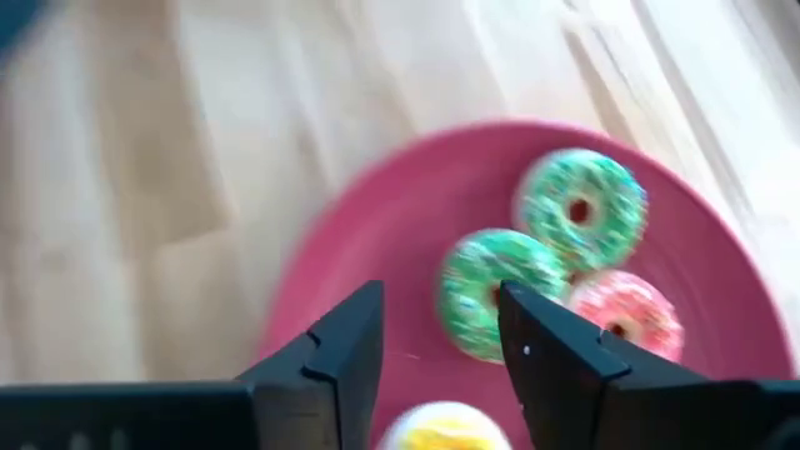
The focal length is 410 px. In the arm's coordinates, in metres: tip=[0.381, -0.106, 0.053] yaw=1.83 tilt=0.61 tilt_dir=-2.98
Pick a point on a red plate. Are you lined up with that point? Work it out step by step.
Red plate: pixel (363, 238)
Where the gripper would land, going straight down: (420, 308)
Error right in the picture ≈ -0.024 m
Error up in the picture ≈ 0.027 m
Picture right, in the arm's axes = (cos(yaw), sin(yaw)) = (cos(1.83), sin(1.83)) = (-0.256, 0.967)
Picture up, in the arm's axes = (-sin(yaw), cos(yaw)) = (-0.967, -0.256)
Move = error right * picture right + error up * picture up = -0.024 * (-0.256, 0.967) + 0.027 * (-0.967, -0.256) = (-0.020, -0.030) m
Target = tip + move = (0.381, -0.106) + (-0.020, -0.030) = (0.361, -0.136) m
Length of the move = sqrt((-0.020)^2 + (-0.030)^2) = 0.036 m
Lined up (within 0.02 m)? 0.036 >= 0.02, so no
